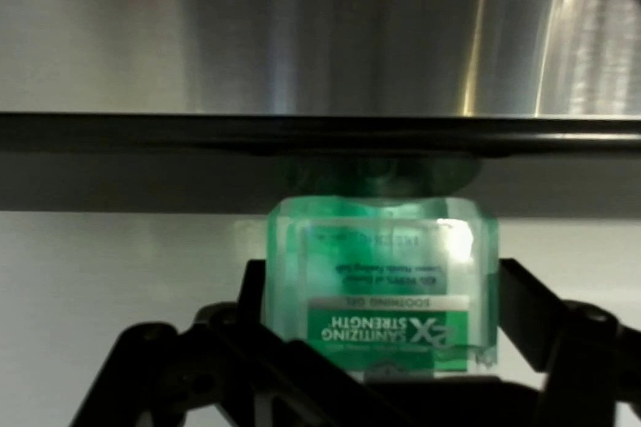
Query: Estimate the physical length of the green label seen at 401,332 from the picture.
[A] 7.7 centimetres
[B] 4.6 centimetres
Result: B
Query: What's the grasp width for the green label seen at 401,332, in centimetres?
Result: 2.0 centimetres
